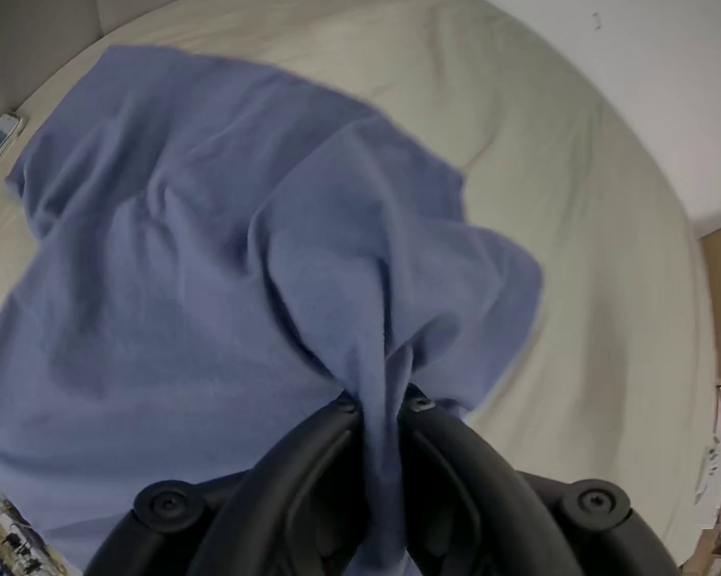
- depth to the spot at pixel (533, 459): 15.6 cm
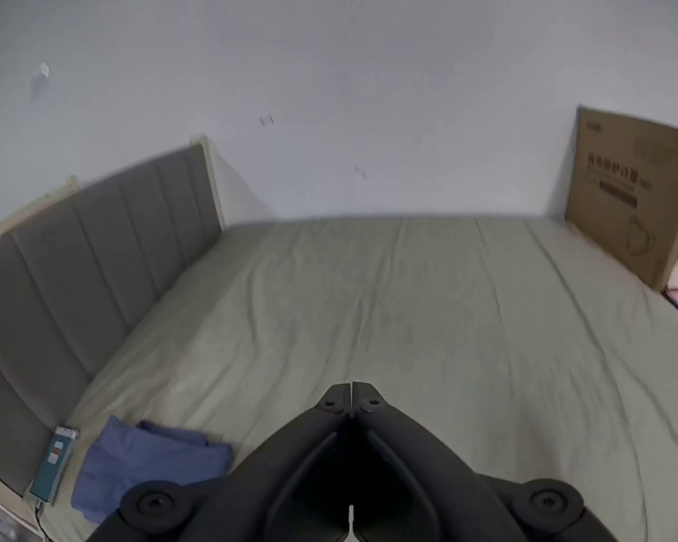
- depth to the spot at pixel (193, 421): 38.3 cm
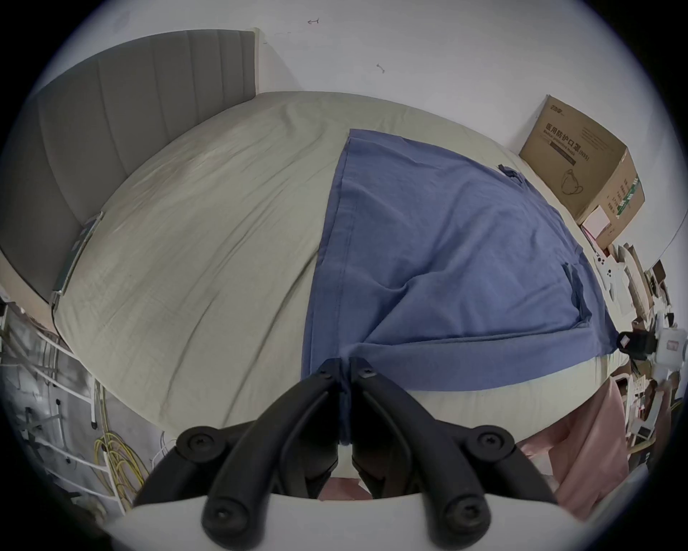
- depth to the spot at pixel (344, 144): 31.2 cm
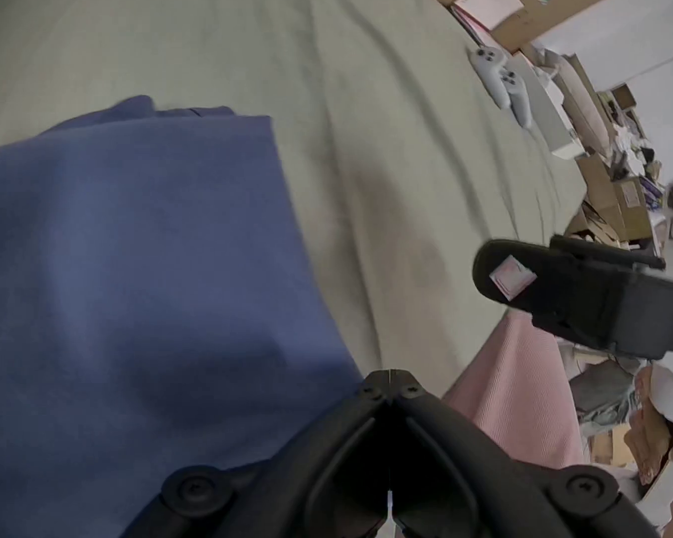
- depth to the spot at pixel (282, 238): 13.5 cm
